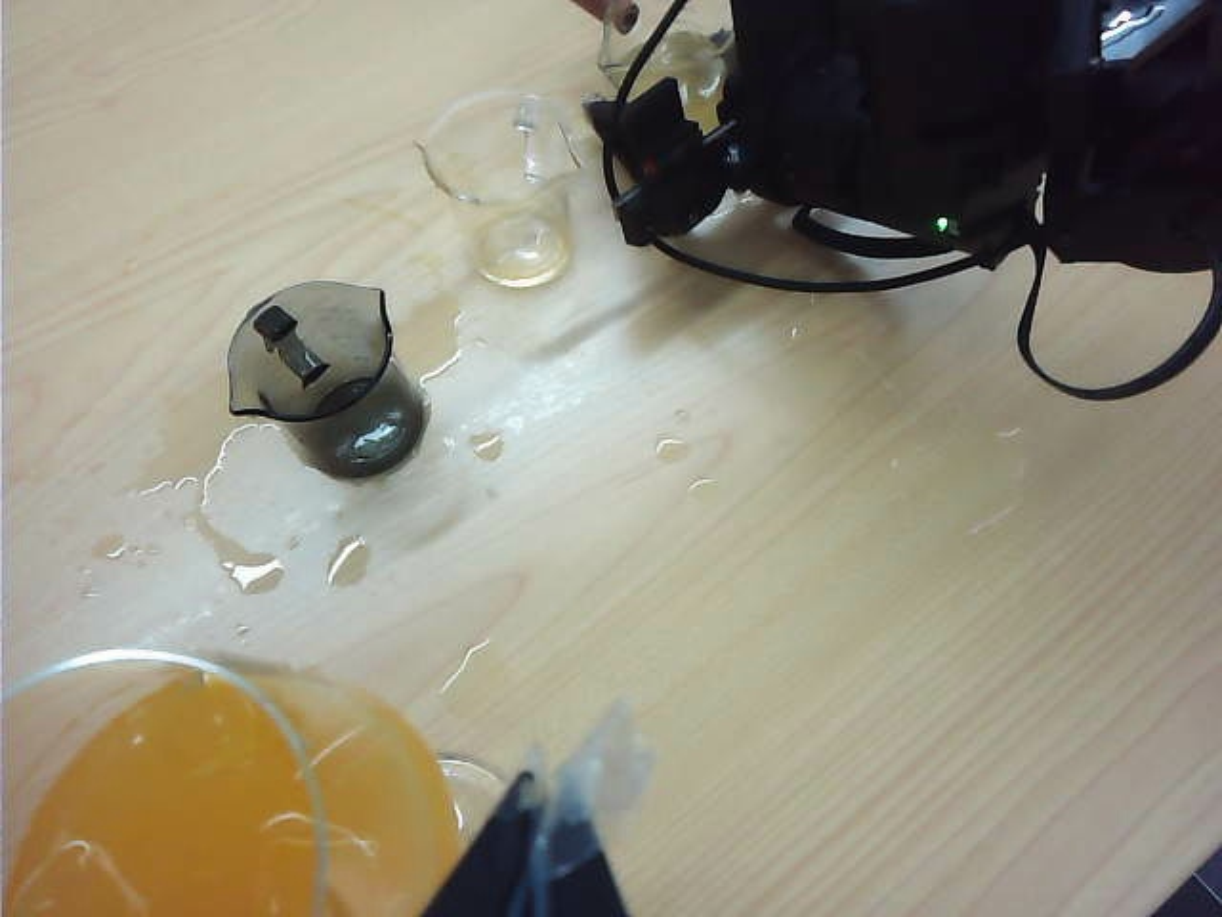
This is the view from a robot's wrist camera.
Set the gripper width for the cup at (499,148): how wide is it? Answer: about 67 mm
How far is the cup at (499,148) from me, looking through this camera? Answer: about 433 mm
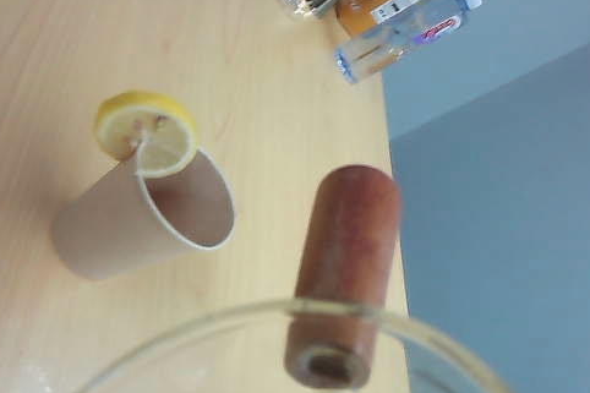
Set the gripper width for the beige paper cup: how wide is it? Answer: about 62 mm
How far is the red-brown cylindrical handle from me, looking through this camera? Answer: about 103 mm
